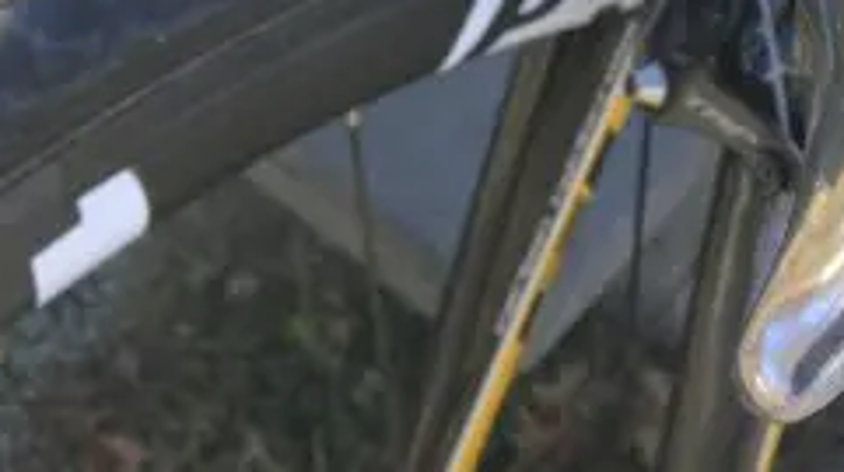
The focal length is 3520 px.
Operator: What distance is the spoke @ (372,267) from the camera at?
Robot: Roughly 34.6 inches.
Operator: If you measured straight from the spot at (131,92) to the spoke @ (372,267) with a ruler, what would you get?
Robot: Roughly 8.7 inches.
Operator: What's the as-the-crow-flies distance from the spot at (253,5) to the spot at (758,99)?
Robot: Roughly 4.0 inches.
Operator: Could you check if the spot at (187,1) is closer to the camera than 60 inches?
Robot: Yes.
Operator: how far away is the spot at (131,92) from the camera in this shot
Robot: Roughly 26.4 inches.
